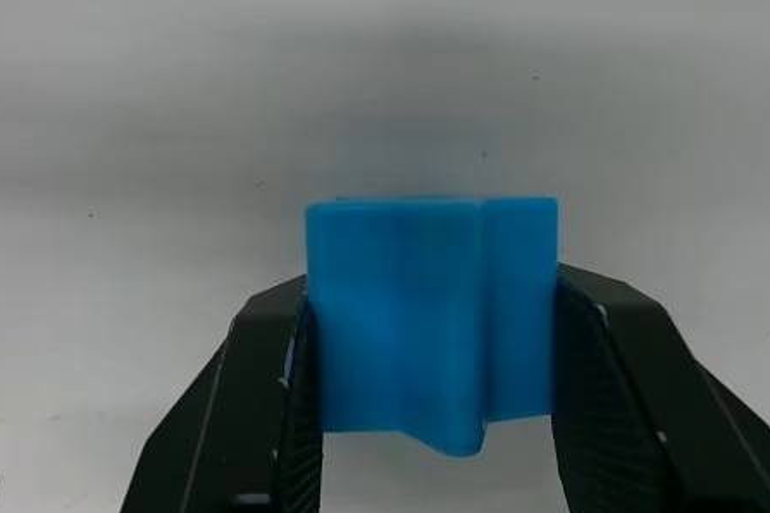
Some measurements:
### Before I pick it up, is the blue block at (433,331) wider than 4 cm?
no

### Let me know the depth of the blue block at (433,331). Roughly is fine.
Close to 8 cm.

